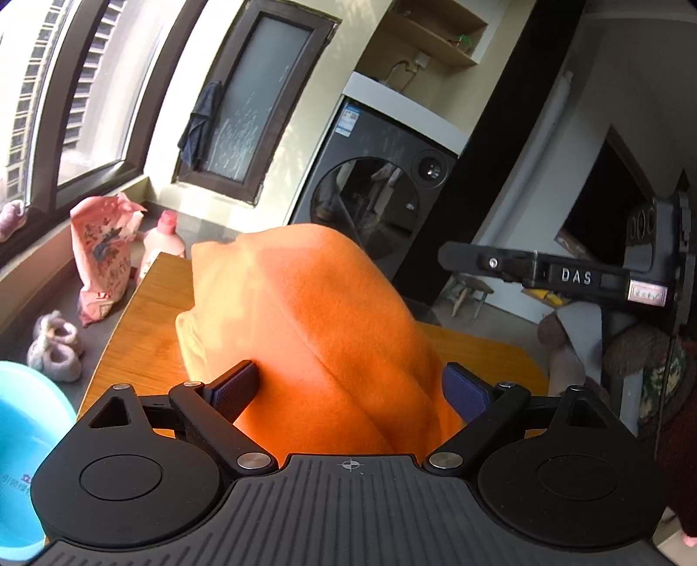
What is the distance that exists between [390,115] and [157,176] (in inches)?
48.74

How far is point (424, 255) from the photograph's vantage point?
5.983ft

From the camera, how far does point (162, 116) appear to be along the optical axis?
1292 millimetres

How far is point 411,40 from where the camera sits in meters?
1.750

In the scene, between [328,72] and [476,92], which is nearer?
[328,72]

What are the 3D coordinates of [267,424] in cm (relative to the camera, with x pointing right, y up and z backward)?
(-3.6, -6.0, -12.7)

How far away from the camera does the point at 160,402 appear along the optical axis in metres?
0.082

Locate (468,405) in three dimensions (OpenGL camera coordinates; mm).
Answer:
(44, -47, -113)

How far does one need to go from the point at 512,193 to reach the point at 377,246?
3.448 ft

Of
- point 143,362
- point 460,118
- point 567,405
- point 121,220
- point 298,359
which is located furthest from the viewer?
point 460,118

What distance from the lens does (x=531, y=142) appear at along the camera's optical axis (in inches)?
69.37

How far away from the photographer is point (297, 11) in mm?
1156

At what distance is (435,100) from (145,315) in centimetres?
243.2

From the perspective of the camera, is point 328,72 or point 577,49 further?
point 577,49

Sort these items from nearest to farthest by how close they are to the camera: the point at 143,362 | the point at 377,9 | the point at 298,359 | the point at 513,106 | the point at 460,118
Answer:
1. the point at 298,359
2. the point at 143,362
3. the point at 377,9
4. the point at 513,106
5. the point at 460,118

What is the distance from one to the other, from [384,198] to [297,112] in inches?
24.32

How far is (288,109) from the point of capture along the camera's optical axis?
55.63 inches

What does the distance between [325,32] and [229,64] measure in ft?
1.612

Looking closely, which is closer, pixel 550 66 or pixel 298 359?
pixel 298 359

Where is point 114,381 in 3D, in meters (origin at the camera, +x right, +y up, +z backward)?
(-0.165, -0.068, -0.175)

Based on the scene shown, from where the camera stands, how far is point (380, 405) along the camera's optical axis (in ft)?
0.429

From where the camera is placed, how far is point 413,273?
6.170 feet

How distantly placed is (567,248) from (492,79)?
1.585 metres
